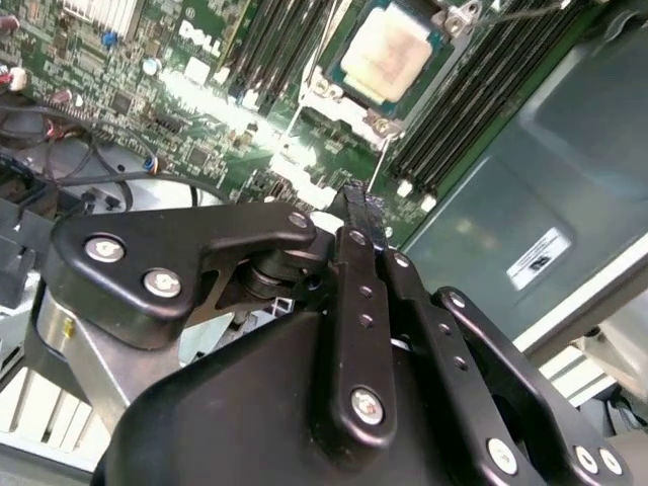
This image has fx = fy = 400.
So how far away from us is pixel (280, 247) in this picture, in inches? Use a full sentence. Pixel (280, 247) is at a depth of 4.2 in.
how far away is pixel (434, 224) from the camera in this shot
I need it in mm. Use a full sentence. From the lens, pixel (434, 224) is about 287 mm away.
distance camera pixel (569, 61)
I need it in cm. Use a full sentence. Along the camera's viewing axis, pixel (569, 61) is 23.7 cm out.
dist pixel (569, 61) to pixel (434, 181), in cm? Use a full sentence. Measured point to point, pixel (569, 61) and pixel (434, 181) are 10.4 cm apart.
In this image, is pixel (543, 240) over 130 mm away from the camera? Yes.
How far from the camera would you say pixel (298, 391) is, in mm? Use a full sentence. The depth of pixel (298, 391) is 68 mm.
